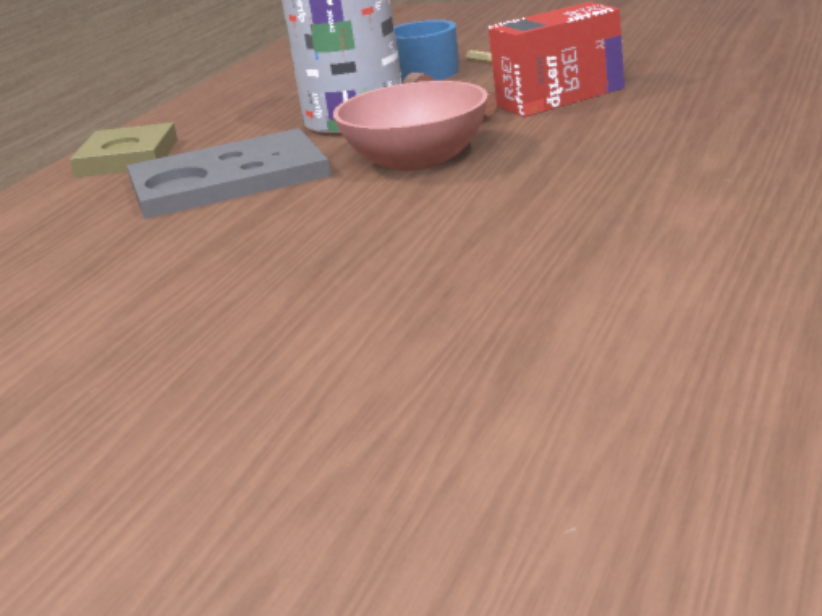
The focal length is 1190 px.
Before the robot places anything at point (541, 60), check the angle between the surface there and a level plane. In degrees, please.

90

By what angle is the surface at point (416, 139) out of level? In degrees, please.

70

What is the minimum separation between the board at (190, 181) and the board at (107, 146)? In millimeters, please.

17

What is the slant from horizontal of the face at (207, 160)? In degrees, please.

1

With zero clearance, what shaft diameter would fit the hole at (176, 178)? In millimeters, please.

39

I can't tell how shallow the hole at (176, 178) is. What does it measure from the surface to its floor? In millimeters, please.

7

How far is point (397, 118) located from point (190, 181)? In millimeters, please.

142

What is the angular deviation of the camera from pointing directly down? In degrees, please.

64

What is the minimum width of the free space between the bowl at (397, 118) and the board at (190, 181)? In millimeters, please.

17

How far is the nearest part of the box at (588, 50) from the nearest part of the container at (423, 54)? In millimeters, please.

99

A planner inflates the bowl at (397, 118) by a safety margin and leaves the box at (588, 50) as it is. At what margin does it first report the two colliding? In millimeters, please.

46

